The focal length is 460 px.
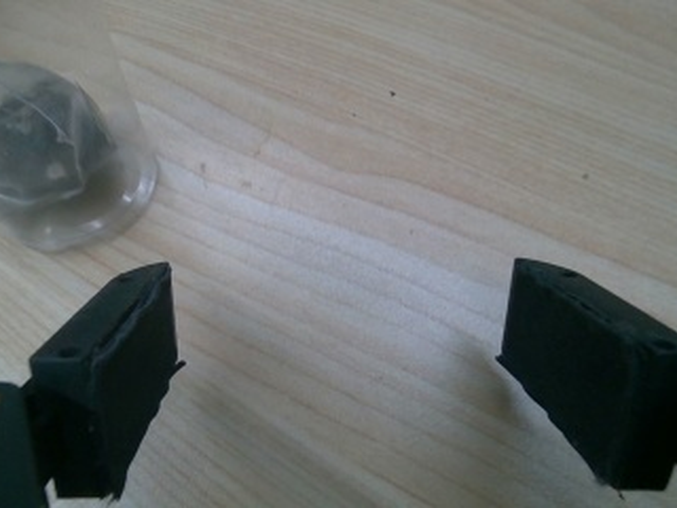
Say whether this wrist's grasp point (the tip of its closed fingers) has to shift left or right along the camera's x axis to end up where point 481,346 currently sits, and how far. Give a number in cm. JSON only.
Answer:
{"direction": "right", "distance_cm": 3.5}

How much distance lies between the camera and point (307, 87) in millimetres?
159

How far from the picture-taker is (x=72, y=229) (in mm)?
127

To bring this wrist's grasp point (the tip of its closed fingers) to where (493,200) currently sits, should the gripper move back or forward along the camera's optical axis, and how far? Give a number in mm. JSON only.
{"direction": "forward", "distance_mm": 24}

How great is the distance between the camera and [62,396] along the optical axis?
57 mm

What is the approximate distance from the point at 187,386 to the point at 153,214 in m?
0.053

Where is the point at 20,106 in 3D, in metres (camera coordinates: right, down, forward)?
(-0.087, -0.040, 0.119)

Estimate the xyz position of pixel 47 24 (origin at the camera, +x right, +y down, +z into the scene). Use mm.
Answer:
(-119, -94, 178)

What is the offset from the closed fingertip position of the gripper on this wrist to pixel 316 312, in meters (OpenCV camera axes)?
(-0.006, 0.009, 0.007)

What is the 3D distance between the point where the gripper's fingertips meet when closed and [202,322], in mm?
37

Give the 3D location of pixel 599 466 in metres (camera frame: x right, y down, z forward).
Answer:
(0.039, 0.032, 0.072)

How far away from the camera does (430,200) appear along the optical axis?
137 millimetres

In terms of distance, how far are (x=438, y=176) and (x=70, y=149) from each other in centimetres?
10.7

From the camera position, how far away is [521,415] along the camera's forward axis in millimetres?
108

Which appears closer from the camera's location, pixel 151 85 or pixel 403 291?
pixel 403 291

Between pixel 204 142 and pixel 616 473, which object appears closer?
pixel 616 473

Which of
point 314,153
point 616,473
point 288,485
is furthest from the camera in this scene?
point 314,153

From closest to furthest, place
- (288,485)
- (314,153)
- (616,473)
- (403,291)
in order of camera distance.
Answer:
(616,473) < (288,485) < (403,291) < (314,153)

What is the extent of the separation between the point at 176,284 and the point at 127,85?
85mm

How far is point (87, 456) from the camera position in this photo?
0.195 ft

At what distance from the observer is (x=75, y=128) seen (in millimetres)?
125

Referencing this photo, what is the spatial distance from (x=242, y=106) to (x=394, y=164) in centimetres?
5.6

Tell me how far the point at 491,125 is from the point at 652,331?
0.098m

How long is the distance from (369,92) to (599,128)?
7.3 centimetres

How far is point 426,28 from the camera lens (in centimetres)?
17.4

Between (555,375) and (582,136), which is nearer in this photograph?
(555,375)

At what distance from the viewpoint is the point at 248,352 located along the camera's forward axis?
0.114 metres
